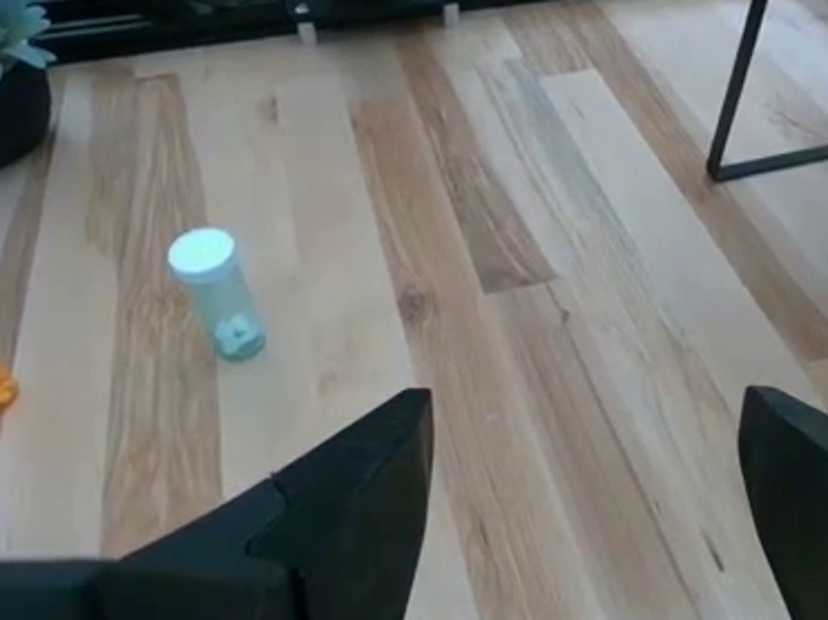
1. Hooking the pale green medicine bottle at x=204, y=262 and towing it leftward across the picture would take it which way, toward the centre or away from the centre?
away from the centre
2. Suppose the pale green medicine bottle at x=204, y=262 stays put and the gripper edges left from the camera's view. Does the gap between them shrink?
yes
